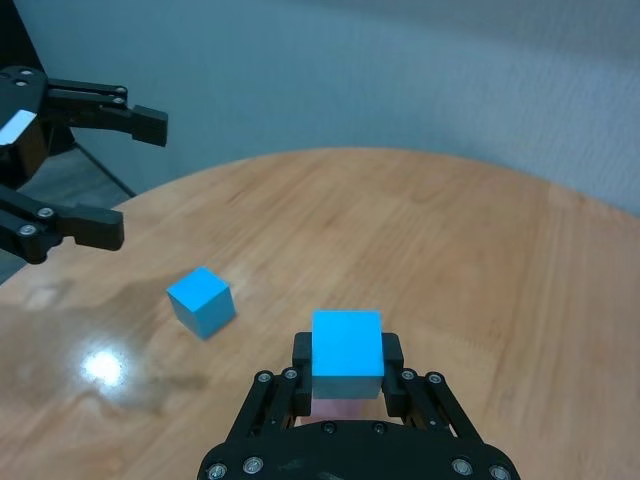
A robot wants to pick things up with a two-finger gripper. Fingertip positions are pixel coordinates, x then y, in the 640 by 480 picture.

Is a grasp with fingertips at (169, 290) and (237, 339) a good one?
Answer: Yes

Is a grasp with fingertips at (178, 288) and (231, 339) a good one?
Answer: Yes

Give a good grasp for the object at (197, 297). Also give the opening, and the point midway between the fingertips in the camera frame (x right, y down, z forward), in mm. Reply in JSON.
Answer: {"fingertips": [[160, 300], [250, 327]], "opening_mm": 73, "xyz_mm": [-81, 49, 274]}

